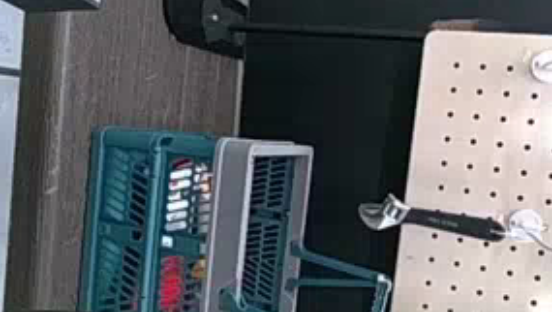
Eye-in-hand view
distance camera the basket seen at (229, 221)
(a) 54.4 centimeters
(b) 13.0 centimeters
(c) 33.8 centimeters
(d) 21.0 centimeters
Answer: (c)
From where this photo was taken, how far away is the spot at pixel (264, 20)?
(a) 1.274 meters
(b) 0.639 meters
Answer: (b)
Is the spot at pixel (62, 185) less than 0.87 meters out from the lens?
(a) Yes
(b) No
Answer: (a)
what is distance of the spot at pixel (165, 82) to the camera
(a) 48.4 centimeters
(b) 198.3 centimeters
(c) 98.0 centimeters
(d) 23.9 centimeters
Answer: (a)
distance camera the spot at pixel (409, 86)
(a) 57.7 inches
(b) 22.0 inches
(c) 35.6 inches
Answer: (b)
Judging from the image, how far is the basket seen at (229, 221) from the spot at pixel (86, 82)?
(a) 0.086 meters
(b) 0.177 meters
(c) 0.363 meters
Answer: (b)
